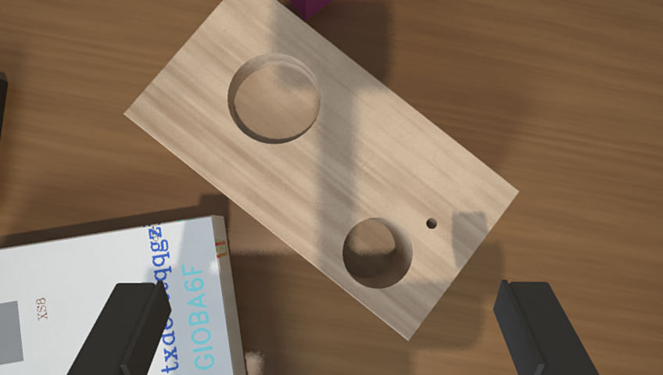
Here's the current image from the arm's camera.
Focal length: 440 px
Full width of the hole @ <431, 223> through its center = 0.5 cm
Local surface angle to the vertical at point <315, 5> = 0°
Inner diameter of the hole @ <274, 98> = 4.6 cm
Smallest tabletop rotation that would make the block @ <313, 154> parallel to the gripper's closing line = 38°
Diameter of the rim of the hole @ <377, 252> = 3.4 cm
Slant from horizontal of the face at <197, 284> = 0°
